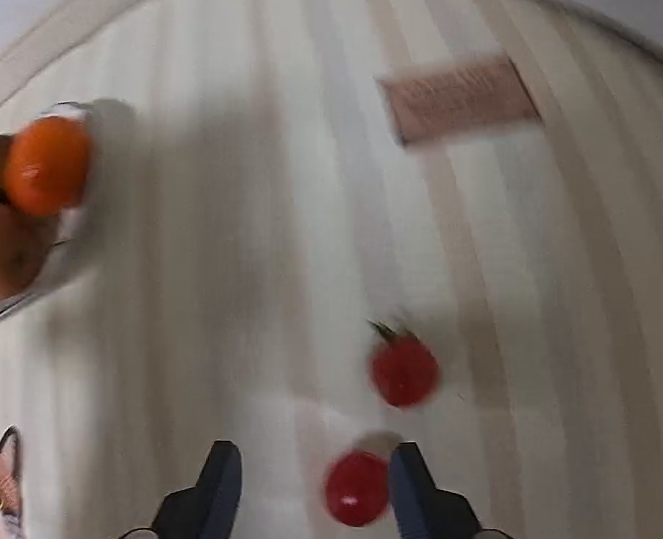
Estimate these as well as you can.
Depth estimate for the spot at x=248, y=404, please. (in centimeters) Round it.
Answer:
20 centimeters.
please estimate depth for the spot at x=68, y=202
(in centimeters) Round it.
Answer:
25 centimeters.
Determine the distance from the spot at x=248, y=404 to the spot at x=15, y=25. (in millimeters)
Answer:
431 millimeters.
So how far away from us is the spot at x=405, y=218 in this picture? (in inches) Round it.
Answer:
8 inches.
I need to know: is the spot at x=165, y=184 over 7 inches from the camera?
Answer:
Yes.
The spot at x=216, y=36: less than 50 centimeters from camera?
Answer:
Yes.
